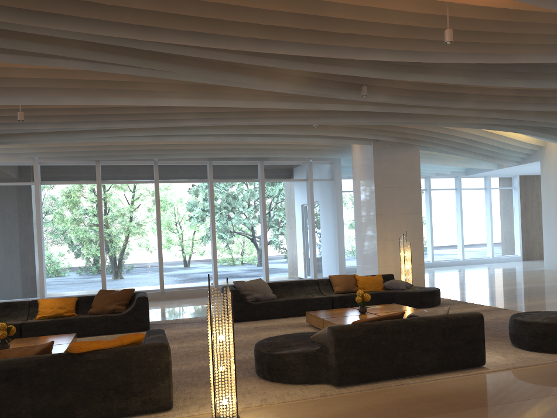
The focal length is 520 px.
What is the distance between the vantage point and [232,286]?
950 centimetres

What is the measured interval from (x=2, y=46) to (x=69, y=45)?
64cm

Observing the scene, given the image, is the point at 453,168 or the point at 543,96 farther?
the point at 453,168

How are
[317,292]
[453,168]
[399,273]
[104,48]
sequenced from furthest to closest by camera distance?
[453,168] → [399,273] → [317,292] → [104,48]

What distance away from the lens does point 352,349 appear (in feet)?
15.7

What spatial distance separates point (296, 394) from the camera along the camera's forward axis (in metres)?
4.61

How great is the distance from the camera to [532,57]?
658 centimetres

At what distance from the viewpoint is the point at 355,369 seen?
4.76 m

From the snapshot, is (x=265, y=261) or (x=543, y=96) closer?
(x=543, y=96)

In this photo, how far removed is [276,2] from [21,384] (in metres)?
4.21

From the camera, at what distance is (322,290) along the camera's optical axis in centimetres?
993

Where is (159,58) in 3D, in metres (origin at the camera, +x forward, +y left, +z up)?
(6.29, 1.40, 1.77)

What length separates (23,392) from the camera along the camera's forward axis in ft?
13.3

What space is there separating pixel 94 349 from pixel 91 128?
19.8 feet

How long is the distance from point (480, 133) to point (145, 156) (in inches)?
335

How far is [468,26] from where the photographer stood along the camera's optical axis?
20.0ft

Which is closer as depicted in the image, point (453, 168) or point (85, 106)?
point (85, 106)

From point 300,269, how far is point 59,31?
10.1m

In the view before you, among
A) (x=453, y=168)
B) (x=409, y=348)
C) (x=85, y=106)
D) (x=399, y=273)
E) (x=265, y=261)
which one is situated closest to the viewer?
(x=409, y=348)

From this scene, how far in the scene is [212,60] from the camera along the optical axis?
6.61 meters

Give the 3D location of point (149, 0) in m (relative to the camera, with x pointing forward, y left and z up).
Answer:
(5.12, 1.22, 1.97)

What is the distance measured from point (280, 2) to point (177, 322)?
5892 mm

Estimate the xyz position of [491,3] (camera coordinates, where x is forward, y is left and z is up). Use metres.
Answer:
(5.89, -2.39, 2.30)
